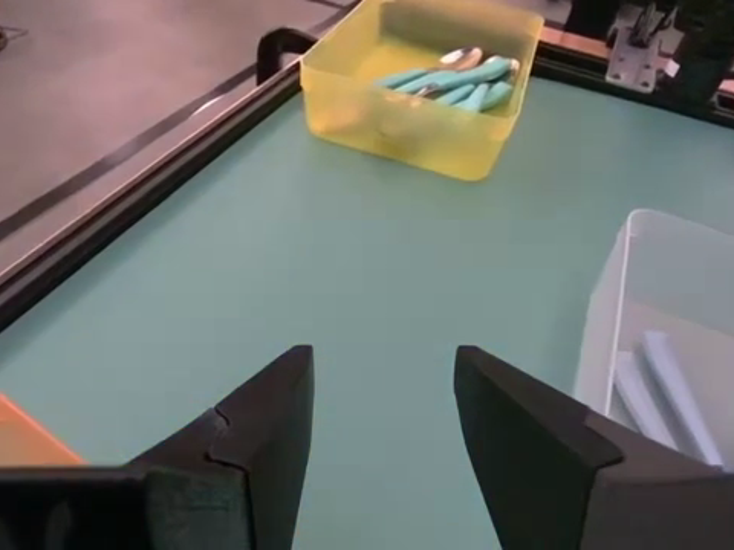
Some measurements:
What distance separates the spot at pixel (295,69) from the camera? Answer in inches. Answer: Approx. 20.0 inches
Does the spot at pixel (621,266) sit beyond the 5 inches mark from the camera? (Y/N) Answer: Y
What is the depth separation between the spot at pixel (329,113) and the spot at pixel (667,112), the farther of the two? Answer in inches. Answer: Approx. 5.1 inches
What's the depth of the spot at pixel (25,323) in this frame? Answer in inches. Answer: Approx. 11.5 inches
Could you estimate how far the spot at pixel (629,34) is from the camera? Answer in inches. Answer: Approx. 25.7 inches
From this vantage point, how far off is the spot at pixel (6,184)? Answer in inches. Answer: Approx. 62.5 inches
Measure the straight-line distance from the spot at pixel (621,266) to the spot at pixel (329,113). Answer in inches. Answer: Approx. 10.3 inches
